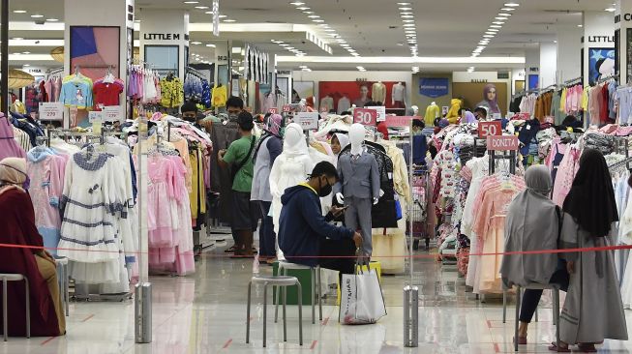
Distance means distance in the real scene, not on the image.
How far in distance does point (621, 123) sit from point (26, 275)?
1160 centimetres

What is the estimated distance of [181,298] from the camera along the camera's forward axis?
1089 cm

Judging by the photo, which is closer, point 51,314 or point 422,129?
point 51,314

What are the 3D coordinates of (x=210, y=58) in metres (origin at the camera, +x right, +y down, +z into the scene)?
(-3.51, -3.95, 40.97)

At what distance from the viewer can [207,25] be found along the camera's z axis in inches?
1171

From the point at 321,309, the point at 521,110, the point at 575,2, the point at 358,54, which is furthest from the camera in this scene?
the point at 358,54

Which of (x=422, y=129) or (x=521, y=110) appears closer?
(x=422, y=129)

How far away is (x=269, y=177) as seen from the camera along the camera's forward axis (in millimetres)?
11797

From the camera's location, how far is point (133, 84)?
18578 mm

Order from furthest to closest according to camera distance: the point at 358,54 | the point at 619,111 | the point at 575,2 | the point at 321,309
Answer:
the point at 358,54 > the point at 575,2 > the point at 619,111 > the point at 321,309

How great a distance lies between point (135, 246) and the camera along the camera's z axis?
35.2ft

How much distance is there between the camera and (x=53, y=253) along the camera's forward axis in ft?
33.4

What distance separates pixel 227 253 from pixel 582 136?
501 centimetres

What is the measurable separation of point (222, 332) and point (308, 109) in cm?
1124

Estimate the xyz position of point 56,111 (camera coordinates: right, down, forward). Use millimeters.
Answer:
(-2360, -594, 11203)

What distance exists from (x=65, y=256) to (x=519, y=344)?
389cm

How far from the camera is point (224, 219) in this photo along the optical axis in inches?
560

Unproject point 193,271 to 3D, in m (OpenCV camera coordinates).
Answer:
(-1.26, 0.97, 12.63)

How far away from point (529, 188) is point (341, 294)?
1.88 m

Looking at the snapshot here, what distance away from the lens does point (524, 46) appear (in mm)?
36656

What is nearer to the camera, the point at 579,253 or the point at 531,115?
the point at 579,253

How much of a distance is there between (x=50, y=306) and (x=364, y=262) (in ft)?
7.91

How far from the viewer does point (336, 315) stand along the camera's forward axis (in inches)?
388
